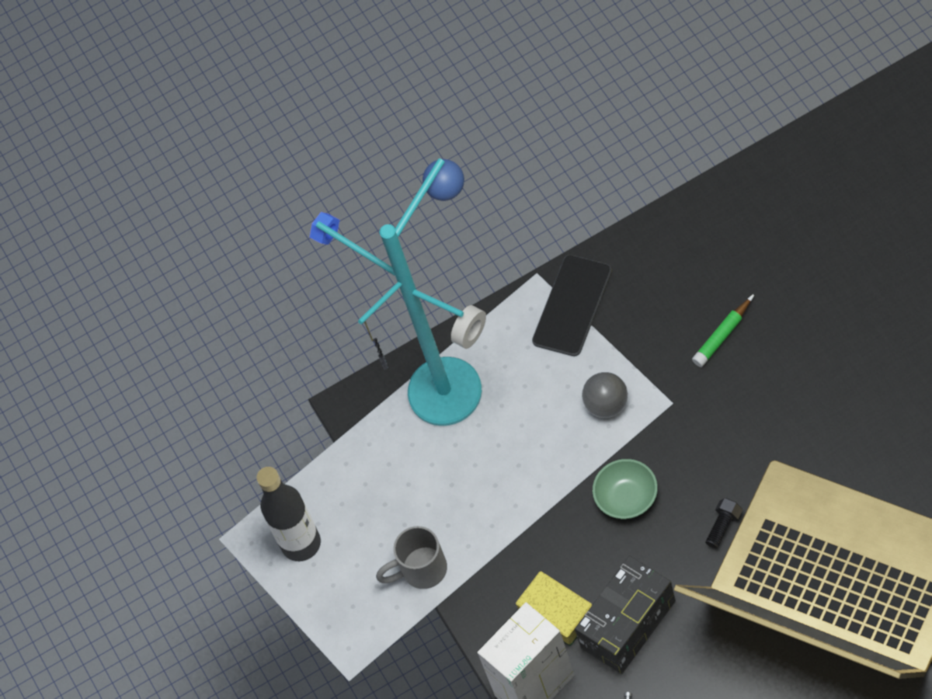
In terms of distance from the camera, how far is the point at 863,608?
4188mm

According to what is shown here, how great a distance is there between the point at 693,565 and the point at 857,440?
297 millimetres

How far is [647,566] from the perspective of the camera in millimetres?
4197

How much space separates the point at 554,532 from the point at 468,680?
0.677 metres

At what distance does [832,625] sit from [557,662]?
1.267ft

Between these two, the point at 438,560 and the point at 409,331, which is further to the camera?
the point at 409,331

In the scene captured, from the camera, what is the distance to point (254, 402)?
17.127 ft

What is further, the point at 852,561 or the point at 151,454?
the point at 151,454

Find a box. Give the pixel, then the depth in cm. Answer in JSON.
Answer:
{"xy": [625, 614], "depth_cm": 417.0}

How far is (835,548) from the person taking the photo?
4.234m

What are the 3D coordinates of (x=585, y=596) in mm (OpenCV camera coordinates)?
(168, 347, 4273)

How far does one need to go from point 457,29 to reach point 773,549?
1.588 metres

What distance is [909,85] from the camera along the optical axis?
4568 millimetres

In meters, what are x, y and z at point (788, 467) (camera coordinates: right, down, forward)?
(0.458, 0.167, 4.302)

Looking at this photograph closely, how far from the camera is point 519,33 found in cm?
547.9

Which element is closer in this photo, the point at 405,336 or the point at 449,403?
the point at 449,403

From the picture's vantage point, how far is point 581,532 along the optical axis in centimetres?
431.8

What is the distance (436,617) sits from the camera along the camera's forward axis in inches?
196.41

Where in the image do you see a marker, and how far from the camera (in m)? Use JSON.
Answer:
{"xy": [721, 334], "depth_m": 4.406}
